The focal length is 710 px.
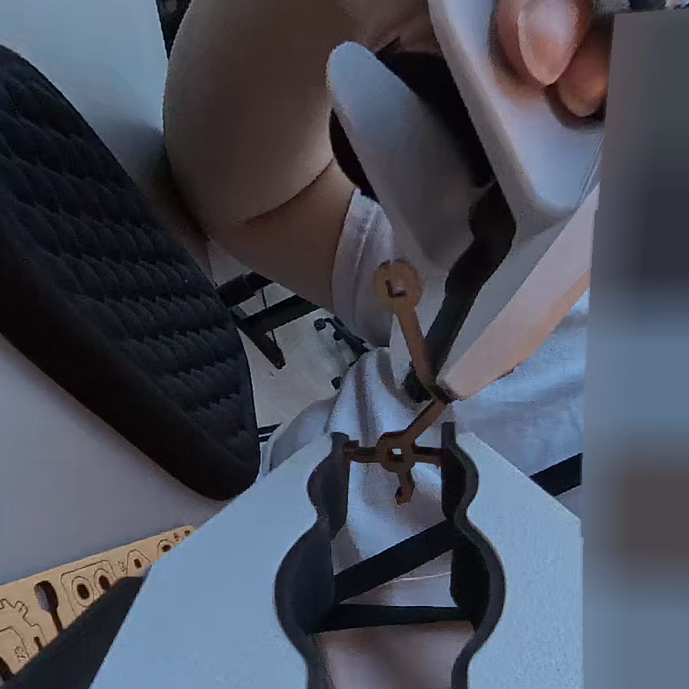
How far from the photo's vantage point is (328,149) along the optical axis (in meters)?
0.399

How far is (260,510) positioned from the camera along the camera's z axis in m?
0.106

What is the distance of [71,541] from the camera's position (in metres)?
0.211

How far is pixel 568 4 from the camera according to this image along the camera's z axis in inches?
5.78

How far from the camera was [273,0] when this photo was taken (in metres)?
0.313
